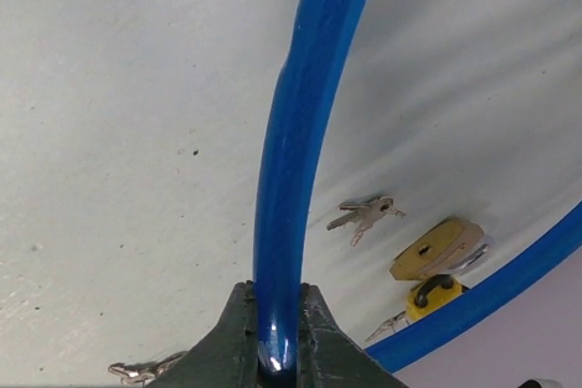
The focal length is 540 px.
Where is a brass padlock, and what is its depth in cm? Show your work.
Pixel: (449, 246)
Endpoints: (408, 279), (478, 227)
Size in the image = √((478 − 408)² + (279 − 227)²) = 87 px
Physical size ≈ 5.8 cm
Distance from the camera = focal length × physical size ÷ size in the image = 540 × 5.8 ÷ 87 = 36.0 cm
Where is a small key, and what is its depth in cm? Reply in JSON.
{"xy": [370, 211], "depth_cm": 26.0}
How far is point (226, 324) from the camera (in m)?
0.11
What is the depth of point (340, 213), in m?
0.25
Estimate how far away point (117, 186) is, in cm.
15.8
